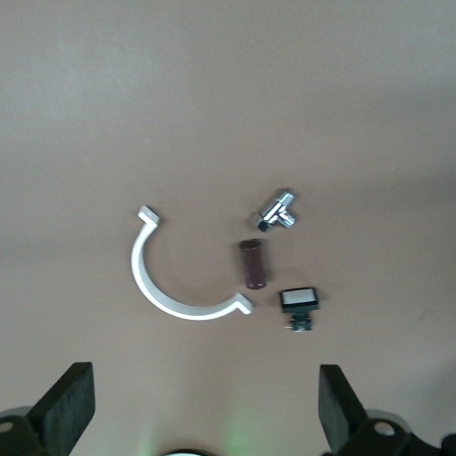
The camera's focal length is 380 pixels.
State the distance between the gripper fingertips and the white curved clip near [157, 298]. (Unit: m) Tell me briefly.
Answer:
Around 0.375 metres, I'd say.
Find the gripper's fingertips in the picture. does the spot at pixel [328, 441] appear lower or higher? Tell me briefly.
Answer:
In the picture, the spot at pixel [328, 441] appears lower than the gripper's fingertips.
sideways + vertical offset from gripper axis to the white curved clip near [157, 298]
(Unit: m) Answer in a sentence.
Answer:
It's 0.091 metres to the left and 0.049 metres down in the gripper's frame.
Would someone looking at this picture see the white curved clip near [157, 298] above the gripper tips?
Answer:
Yes.
